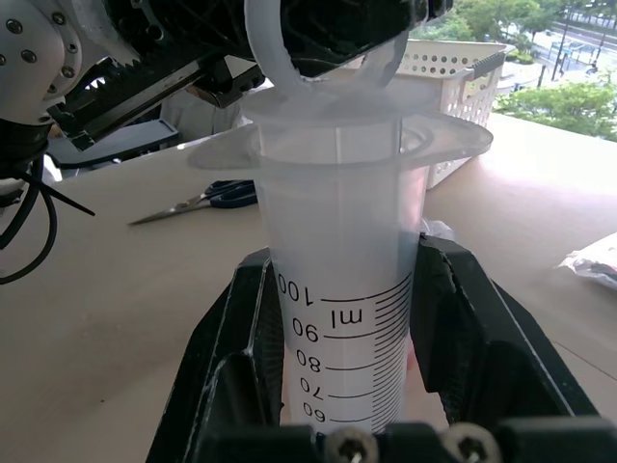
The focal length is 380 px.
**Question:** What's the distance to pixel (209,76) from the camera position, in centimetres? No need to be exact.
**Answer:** Approximately 12 centimetres

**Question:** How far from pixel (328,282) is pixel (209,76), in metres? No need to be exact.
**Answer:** Approximately 0.08 metres

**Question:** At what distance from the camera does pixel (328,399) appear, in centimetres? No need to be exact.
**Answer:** Approximately 9 centimetres

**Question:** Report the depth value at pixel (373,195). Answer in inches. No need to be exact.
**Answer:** Approximately 3 inches

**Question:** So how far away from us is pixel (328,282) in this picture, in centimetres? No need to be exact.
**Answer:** Approximately 7 centimetres

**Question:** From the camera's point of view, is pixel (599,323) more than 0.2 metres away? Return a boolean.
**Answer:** True

